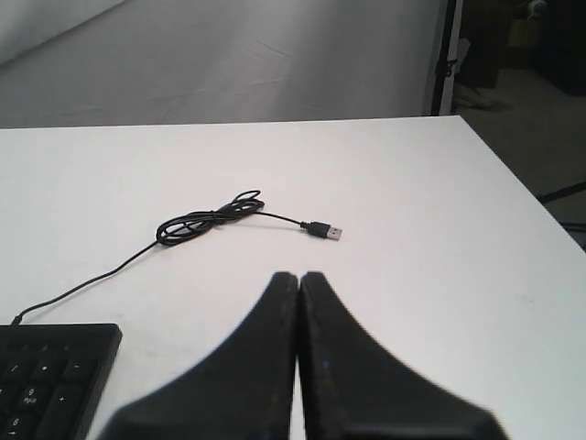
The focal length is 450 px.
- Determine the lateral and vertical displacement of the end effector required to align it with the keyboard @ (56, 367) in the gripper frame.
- 5.8 inches to the left / 4.8 inches down
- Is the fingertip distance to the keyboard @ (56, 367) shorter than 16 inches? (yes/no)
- Yes
